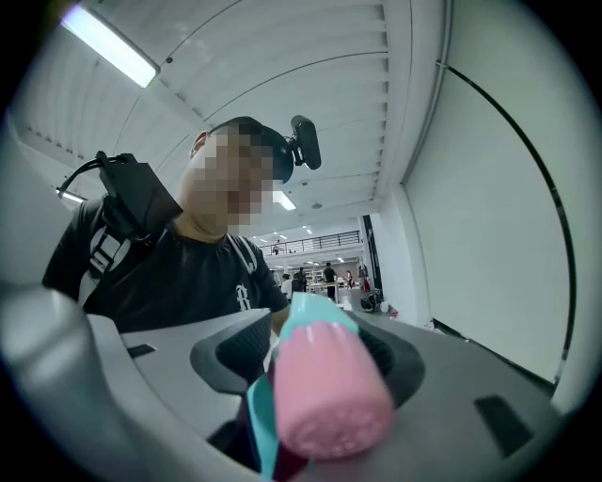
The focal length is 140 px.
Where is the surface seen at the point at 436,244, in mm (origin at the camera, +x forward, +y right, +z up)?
(1289, 1514, -32)

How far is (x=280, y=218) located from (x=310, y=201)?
3.592ft

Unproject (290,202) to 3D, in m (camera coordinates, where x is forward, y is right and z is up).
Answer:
(2.298, -0.256, 0.642)

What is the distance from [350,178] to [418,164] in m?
1.136

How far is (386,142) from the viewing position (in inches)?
57.82

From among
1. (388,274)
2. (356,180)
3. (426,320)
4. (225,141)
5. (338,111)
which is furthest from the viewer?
(388,274)

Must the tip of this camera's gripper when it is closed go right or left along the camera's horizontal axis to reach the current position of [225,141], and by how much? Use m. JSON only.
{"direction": "left", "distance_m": 0.121}

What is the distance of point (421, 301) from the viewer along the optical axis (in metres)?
1.550

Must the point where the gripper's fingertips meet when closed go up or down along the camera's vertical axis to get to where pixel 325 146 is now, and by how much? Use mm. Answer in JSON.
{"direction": "up", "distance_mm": 1287}

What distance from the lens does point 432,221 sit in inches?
52.14

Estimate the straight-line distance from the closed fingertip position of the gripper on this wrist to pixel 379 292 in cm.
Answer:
477.3

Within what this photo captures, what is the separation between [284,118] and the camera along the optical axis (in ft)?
3.999

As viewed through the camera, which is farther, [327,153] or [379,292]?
[379,292]

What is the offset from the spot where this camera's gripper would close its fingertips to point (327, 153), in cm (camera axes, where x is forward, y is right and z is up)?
(164.7, 31.1, 125.5)

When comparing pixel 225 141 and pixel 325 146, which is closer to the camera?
pixel 225 141

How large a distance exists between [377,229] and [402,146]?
251.6 centimetres

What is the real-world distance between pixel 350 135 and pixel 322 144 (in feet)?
1.222

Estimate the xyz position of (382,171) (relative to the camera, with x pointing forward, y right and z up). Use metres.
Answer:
(1.960, 1.218, 1.108)

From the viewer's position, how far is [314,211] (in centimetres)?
344.4

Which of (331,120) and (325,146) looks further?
(325,146)

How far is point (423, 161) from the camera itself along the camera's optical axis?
1191 millimetres

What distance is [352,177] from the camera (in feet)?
7.437

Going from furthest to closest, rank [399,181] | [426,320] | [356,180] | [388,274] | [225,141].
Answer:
[388,274] > [356,180] > [399,181] > [426,320] > [225,141]

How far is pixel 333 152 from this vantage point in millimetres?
1730

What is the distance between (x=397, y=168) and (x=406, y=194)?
447mm

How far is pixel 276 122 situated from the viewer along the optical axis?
4.136 feet

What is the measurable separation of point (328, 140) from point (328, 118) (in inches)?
12.41
